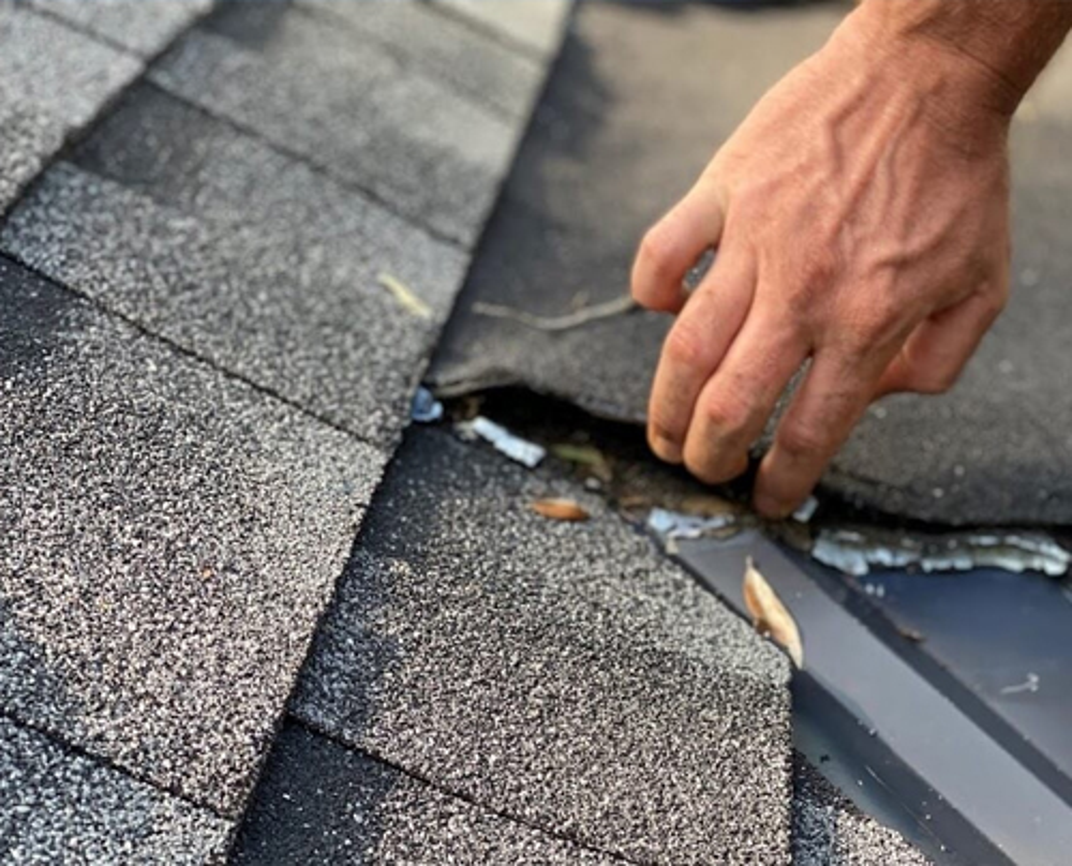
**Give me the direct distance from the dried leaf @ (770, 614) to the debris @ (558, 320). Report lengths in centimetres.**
~17.1 centimetres

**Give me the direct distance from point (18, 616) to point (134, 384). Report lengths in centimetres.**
~10.7 centimetres

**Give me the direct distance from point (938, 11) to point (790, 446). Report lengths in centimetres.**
~15.1 centimetres

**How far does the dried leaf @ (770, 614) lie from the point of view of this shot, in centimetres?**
Approximately 70.3 centimetres.

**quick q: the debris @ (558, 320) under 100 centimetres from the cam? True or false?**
True.

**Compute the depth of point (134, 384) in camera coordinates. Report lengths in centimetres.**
That's 64.6 centimetres.

